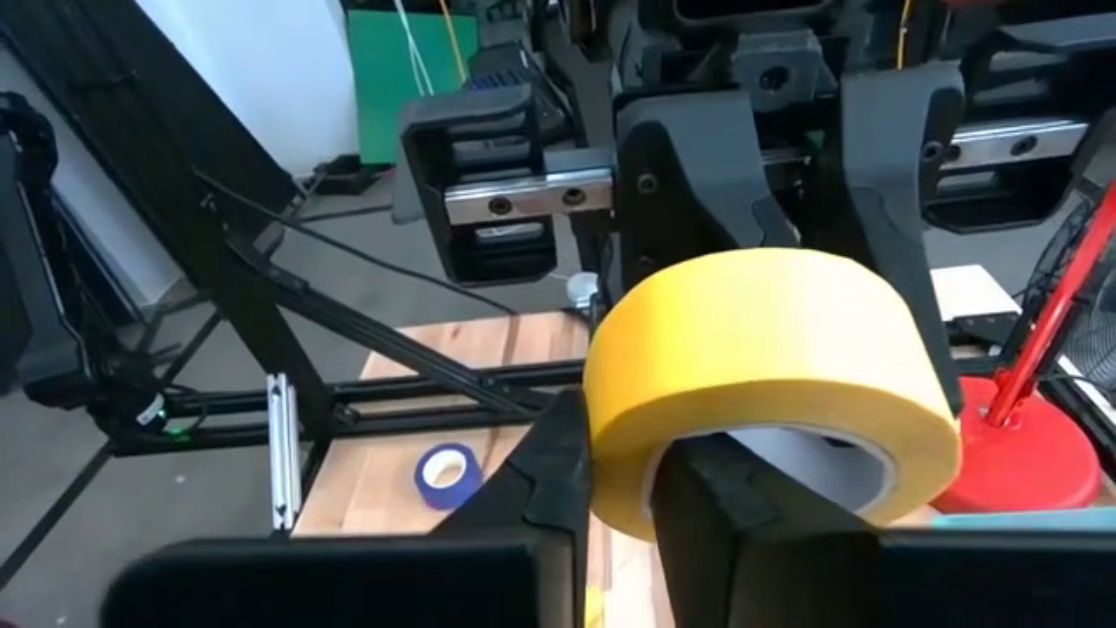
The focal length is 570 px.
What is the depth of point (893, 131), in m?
0.123
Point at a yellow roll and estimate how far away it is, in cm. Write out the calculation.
Location: (761, 341)
Edges: (587, 402), (935, 378)
Apparent size = √((935 - 587)² + (402 - 378)²) = 349 px
Actual size ≈ 5.1 cm
Depth = focal length × actual size / apparent size = 570 × 5.1 / 349 = 8.3 cm
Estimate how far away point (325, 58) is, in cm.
322.0
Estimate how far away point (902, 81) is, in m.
0.124
